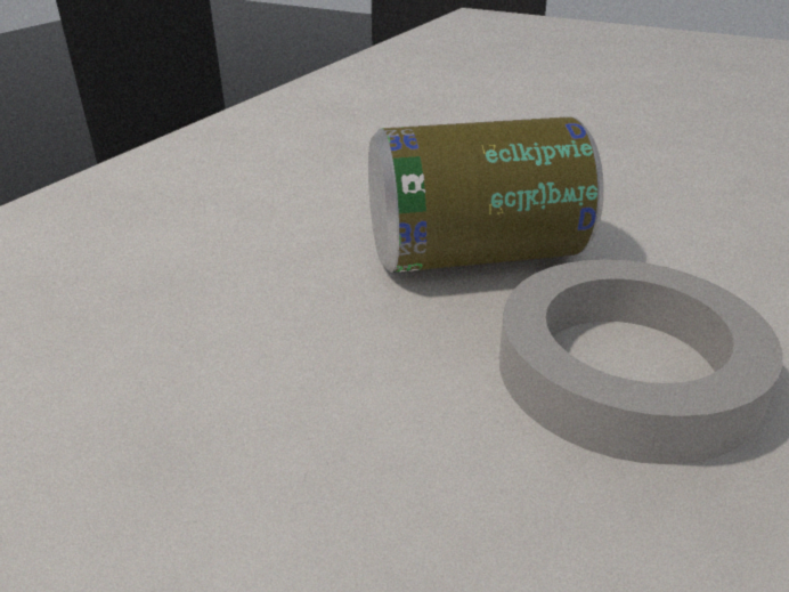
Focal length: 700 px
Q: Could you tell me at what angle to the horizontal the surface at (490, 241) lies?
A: 75 degrees
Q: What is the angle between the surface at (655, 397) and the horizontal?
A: 0 degrees
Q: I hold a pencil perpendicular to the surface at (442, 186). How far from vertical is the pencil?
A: 57 degrees
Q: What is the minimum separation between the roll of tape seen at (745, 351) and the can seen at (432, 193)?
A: 21 mm
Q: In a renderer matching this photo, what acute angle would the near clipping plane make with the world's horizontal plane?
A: 58 degrees
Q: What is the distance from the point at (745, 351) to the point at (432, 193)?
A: 152 mm
